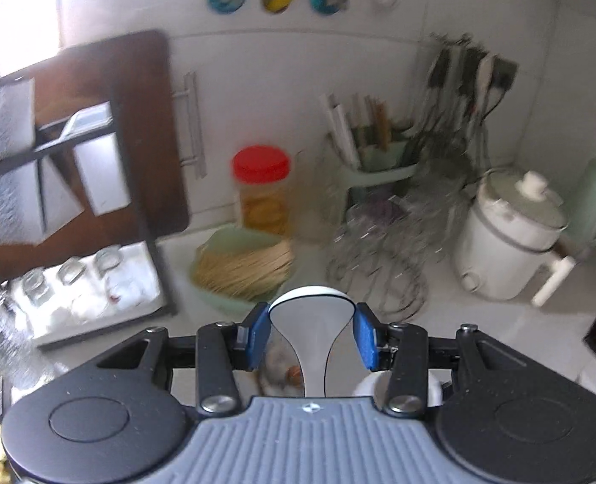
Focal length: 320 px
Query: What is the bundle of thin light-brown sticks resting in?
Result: A pale green bowl
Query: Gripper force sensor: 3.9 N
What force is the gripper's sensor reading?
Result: 3.9 N
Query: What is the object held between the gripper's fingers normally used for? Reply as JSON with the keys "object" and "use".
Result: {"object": "spoon", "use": "scooping and eating or serving food"}
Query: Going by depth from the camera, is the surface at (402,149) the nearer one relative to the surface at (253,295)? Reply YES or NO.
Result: NO
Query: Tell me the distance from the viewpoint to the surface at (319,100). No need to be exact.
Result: 51 centimetres
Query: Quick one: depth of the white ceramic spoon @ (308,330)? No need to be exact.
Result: 16 centimetres
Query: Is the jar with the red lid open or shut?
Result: The jar is shut, with its red lid on.
